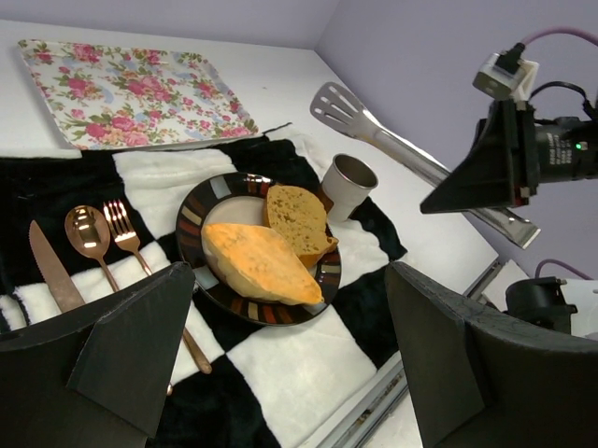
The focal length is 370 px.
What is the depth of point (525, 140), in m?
0.33
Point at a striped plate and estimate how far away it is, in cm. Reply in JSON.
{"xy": [229, 198], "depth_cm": 48.5}
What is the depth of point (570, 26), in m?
0.63
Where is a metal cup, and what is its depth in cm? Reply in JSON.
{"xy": [348, 182], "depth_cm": 51.8}
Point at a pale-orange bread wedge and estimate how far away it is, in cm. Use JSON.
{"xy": [260, 266], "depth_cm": 39.9}
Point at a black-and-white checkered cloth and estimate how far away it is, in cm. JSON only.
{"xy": [278, 380], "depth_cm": 38.1}
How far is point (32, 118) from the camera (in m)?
0.43
